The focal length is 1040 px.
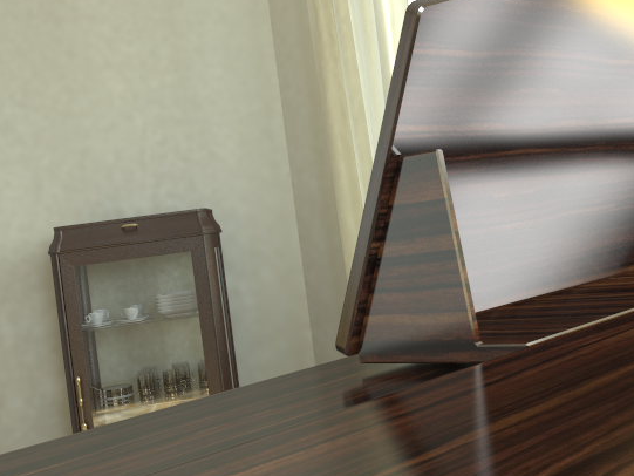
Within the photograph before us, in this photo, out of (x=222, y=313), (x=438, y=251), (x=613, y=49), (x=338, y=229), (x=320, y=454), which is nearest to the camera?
(x=320, y=454)

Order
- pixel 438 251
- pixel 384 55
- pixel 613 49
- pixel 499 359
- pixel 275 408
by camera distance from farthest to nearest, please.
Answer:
1. pixel 384 55
2. pixel 613 49
3. pixel 438 251
4. pixel 275 408
5. pixel 499 359

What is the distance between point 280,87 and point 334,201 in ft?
1.96

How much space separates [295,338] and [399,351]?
399cm

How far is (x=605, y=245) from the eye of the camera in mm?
1036

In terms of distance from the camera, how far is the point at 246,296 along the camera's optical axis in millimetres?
4712

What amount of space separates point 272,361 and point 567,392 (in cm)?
433

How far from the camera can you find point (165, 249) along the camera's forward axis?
13.6 feet

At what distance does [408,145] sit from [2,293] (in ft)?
13.8

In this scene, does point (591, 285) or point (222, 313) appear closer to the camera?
point (591, 285)

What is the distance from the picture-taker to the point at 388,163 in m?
0.73

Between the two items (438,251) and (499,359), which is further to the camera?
(438,251)

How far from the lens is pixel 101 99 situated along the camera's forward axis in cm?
468

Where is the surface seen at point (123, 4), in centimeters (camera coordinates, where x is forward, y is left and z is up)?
(468, 87, 106)

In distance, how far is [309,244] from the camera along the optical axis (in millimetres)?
4672

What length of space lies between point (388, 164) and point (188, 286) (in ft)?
11.4

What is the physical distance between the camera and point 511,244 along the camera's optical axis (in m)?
0.90

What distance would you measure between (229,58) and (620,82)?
12.7 feet

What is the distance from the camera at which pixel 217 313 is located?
417 centimetres

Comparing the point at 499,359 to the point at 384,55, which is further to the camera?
the point at 384,55

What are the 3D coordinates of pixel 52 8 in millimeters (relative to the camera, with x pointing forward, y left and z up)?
(4675, 1194, 1034)

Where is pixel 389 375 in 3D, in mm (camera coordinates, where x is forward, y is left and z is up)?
(742, -52, -98)

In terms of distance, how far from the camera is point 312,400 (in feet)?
2.24
